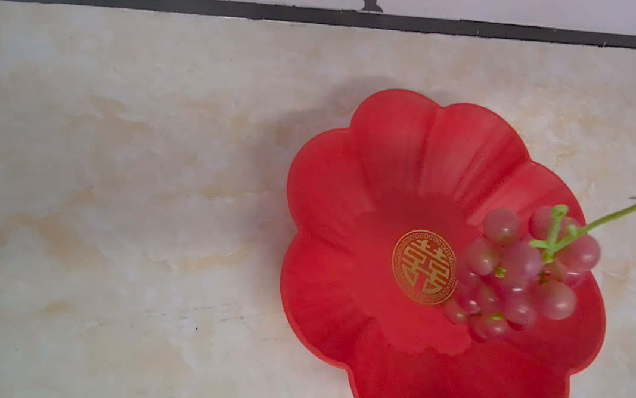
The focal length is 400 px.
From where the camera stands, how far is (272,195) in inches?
12.71

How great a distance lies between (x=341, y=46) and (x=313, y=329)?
26.4cm

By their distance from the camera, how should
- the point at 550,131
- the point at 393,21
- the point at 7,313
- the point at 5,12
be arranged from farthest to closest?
the point at 393,21
the point at 550,131
the point at 5,12
the point at 7,313

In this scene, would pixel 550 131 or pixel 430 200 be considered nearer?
pixel 430 200

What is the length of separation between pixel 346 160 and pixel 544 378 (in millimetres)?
206

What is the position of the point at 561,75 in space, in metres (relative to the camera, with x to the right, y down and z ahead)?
(0.285, -0.134, 0.458)

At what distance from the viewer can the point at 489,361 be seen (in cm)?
29.1

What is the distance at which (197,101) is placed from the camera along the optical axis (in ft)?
1.122

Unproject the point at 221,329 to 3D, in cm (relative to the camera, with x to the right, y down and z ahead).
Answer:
(-6.6, 8.4, 27.5)

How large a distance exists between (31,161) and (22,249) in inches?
2.38

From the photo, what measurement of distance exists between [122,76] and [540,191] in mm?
354

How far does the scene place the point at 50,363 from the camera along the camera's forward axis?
0.248 m

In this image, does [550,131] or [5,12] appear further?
[550,131]

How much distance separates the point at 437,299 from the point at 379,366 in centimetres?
7.9

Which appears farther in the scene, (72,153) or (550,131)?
(550,131)

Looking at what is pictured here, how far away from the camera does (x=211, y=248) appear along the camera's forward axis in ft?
0.972

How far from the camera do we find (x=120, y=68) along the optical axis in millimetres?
338

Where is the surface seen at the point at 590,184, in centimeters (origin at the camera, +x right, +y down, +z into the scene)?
(28.5, -1.3, 40.1)

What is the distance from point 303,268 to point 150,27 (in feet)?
0.794

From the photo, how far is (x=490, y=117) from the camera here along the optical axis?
33.5cm

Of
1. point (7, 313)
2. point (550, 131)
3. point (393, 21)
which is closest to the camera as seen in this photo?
point (7, 313)

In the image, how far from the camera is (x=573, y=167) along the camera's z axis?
1.331ft

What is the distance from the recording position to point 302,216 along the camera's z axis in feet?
0.882
